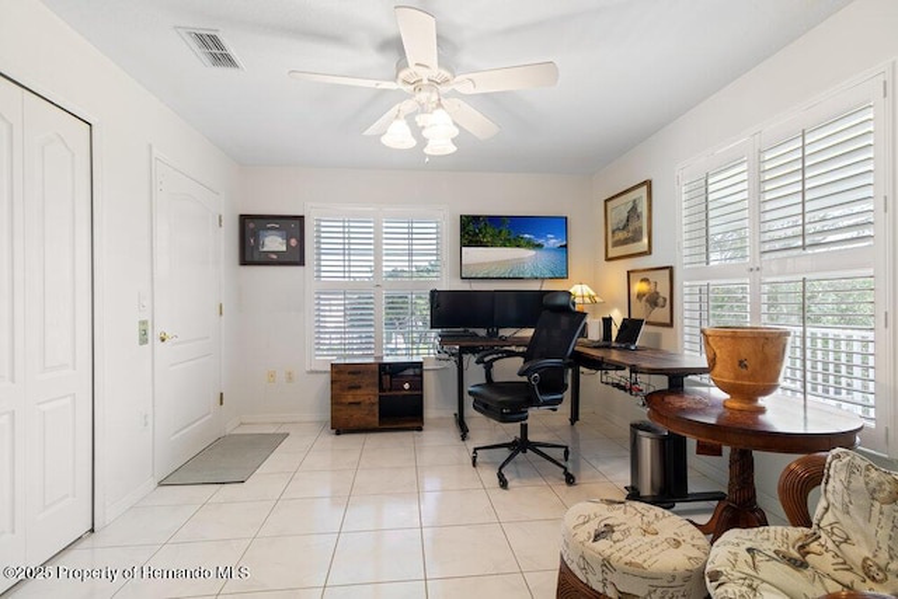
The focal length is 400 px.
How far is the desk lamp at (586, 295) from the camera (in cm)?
355.8
